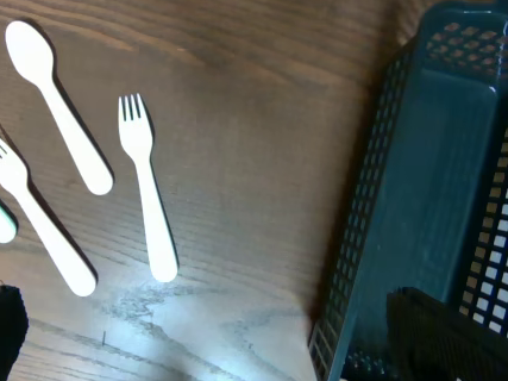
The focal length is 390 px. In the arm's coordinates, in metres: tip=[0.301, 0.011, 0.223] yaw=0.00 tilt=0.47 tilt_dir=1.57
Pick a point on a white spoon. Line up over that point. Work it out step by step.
White spoon: at (31, 51)
Going straight down, the gripper lands at: (197, 215)
Offset right in the picture ~ -0.142 m
Offset up in the picture ~ 0.136 m
Picture right, in the arm's axes = (cos(yaw), sin(yaw)) = (cos(0.00), sin(0.00)) = (1.000, 0.000)
Picture up, in the arm's axes = (-sin(yaw), cos(yaw)) = (0.000, 1.000)
Move = offset right * picture right + offset up * picture up = -0.142 * (1.000, 0.000) + 0.136 * (0.000, 1.000) = (-0.142, 0.136) m
Target = tip + move = (0.301, 0.011) + (-0.142, 0.136) = (0.159, 0.147) m
Distance to move = sqrt((-0.142)**2 + 0.136**2) = 0.197 m
Lined up to begin with (within 0.02 m)? 0.197 >= 0.02, so no
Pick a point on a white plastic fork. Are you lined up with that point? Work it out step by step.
White plastic fork: at (7, 166)
Going straight down, the gripper lands at: (197, 215)
Offset right in the picture ~ -0.163 m
Offset up in the picture ~ 0.040 m
Picture right, in the arm's axes = (cos(yaw), sin(yaw)) = (cos(0.00), sin(0.00)) = (1.000, 0.000)
Picture up, in the arm's axes = (-sin(yaw), cos(yaw)) = (0.000, 1.000)
Move = offset right * picture right + offset up * picture up = -0.163 * (1.000, 0.000) + 0.040 * (0.000, 1.000) = (-0.163, 0.040) m
Target = tip + move = (0.301, 0.011) + (-0.163, 0.040) = (0.138, 0.051) m
Distance to move = sqrt((-0.163)**2 + 0.040**2) = 0.168 m
Lined up (within 0.02 m)? 0.168 >= 0.02, so no
